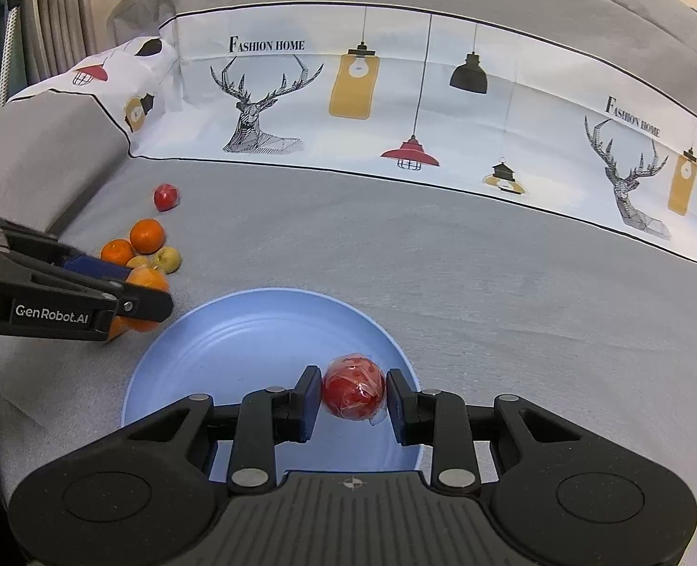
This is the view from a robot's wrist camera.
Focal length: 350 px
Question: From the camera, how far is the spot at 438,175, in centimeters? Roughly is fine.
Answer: Roughly 45 centimeters from the viewpoint.

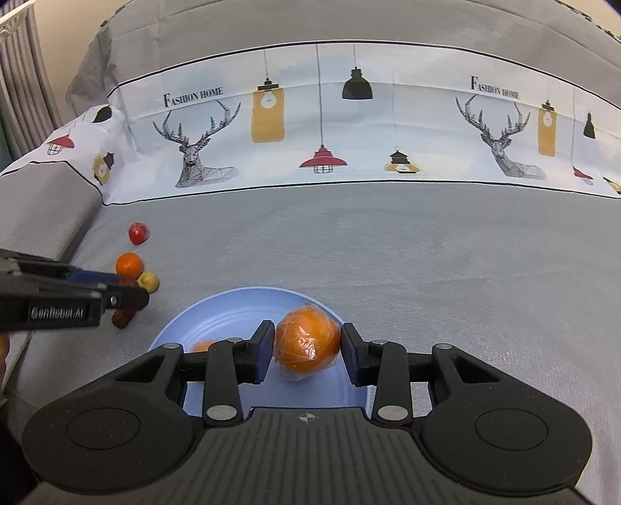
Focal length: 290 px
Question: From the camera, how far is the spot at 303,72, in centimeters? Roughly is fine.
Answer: Roughly 47 centimeters from the viewpoint.

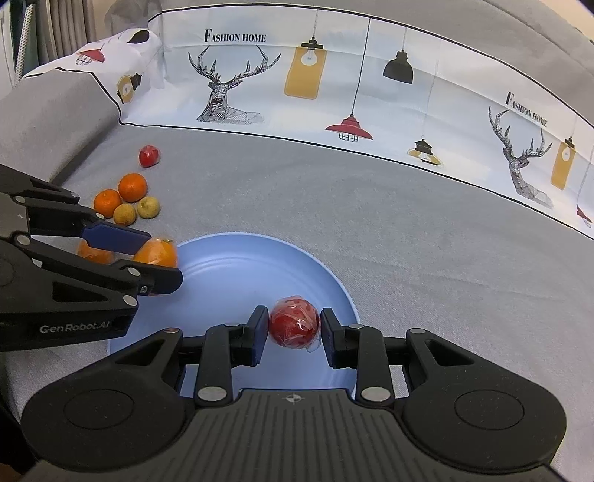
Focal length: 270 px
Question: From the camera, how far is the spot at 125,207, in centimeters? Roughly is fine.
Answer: Roughly 28 centimeters from the viewpoint.

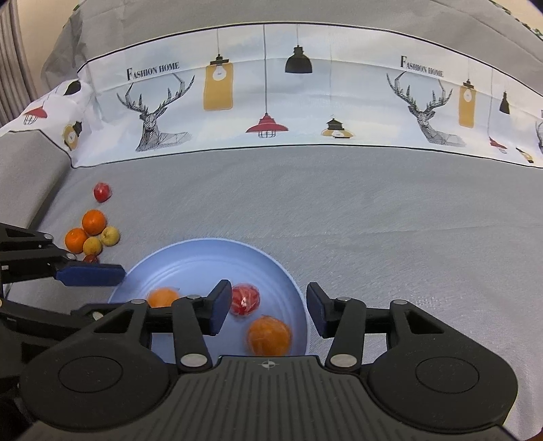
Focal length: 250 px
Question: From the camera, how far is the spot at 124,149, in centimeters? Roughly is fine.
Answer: Roughly 48 centimeters from the viewpoint.

